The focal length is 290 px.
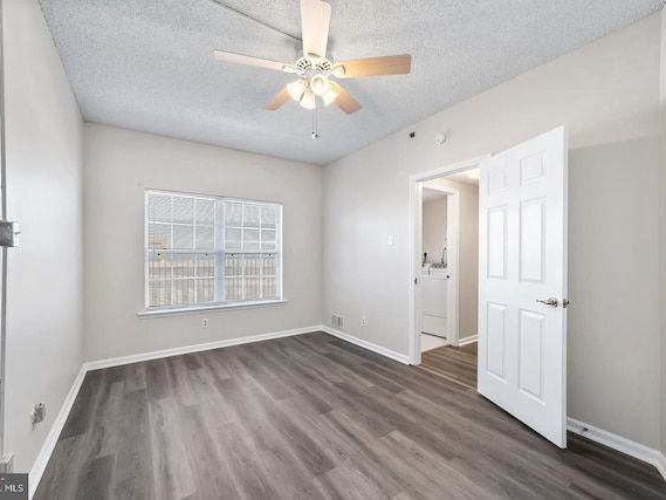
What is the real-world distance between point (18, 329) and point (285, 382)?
83.8 inches

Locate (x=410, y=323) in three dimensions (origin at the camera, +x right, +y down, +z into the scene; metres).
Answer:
(0.91, 0.88, 3.47)

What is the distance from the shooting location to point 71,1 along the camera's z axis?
167cm

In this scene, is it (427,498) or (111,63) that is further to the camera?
(111,63)

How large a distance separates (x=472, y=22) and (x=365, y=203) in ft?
7.88

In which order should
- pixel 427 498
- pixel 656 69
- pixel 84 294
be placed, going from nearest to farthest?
pixel 427 498
pixel 656 69
pixel 84 294

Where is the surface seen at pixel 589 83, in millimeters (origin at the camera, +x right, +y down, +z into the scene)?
(1843, -1200, 2158)

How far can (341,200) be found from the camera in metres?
4.62

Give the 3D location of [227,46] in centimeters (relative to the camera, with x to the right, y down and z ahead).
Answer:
(-78, -149, 208)

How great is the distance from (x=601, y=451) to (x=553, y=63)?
9.20ft

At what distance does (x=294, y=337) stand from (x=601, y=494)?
353 cm

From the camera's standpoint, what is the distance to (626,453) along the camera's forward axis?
6.41ft

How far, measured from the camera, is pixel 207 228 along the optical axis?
4.02 m

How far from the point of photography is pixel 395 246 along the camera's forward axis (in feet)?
12.1

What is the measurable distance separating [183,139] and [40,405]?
3.21m

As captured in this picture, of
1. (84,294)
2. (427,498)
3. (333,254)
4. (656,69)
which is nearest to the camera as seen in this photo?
(427,498)

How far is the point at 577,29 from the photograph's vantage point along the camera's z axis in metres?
2.03

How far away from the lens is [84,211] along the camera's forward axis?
316 centimetres

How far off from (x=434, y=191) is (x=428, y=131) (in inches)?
45.6

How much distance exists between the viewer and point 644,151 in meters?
1.94

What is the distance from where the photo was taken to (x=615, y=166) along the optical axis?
80.9 inches

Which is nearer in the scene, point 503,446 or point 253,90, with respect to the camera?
point 503,446

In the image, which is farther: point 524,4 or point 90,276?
point 90,276
